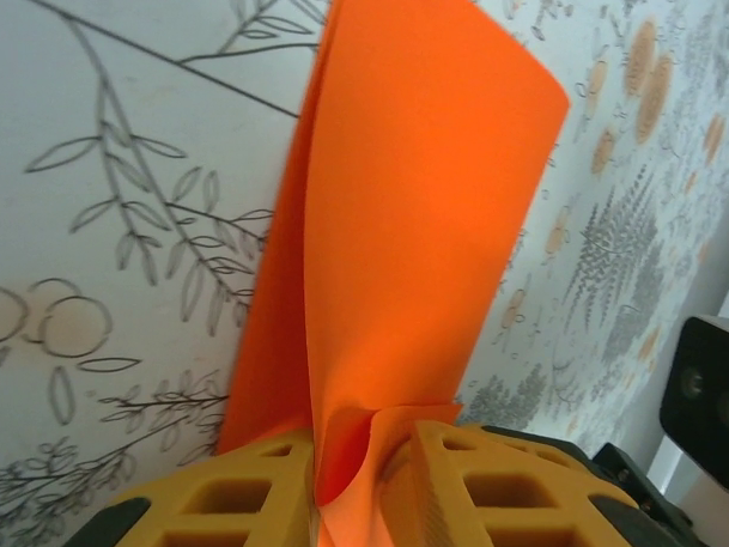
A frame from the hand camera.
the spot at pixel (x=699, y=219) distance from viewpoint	46 centimeters
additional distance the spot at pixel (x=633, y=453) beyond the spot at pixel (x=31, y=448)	60 centimeters
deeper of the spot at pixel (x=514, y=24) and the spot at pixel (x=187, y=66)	The spot at pixel (x=514, y=24)
